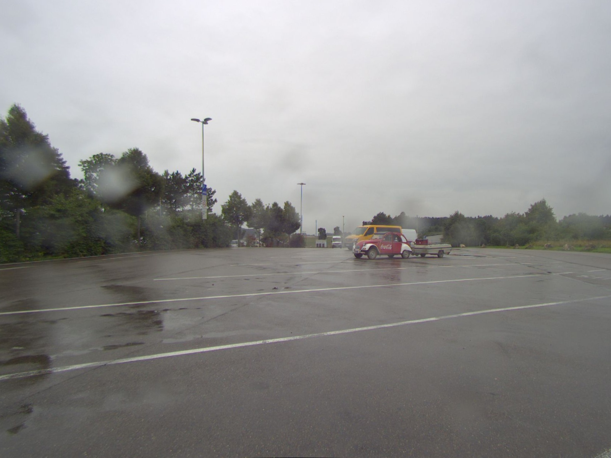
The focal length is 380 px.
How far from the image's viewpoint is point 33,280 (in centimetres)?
1674

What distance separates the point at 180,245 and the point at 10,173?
42.2ft

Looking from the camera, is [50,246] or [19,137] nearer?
[19,137]

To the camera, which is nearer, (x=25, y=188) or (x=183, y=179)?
(x=25, y=188)

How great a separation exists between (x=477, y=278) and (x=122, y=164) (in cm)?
2010

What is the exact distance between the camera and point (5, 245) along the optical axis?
1529cm

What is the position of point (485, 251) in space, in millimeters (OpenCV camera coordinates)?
(13497, 1603, 28461)

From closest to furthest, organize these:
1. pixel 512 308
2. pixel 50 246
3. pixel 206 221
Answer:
pixel 512 308 < pixel 50 246 < pixel 206 221

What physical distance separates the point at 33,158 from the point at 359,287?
15.1 metres

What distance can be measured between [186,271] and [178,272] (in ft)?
1.44

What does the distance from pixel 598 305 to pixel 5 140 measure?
20.8 meters

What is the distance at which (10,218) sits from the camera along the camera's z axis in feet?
51.2

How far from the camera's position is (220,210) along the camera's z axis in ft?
109

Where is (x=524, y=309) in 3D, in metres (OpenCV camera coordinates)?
(4.34, 1.54, 7.54)

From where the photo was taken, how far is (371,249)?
20.9 m

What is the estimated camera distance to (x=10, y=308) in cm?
1587

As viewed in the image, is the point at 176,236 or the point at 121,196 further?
the point at 176,236

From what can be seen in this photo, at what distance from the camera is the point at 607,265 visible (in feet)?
57.4

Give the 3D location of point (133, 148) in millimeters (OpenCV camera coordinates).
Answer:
(-10904, -4890, 23676)

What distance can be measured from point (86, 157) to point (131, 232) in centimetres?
4106

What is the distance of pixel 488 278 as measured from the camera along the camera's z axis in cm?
1243

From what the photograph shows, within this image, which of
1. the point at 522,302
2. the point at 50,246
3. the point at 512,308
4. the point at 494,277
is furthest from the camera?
the point at 50,246

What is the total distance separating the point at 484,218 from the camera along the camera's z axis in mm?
74935
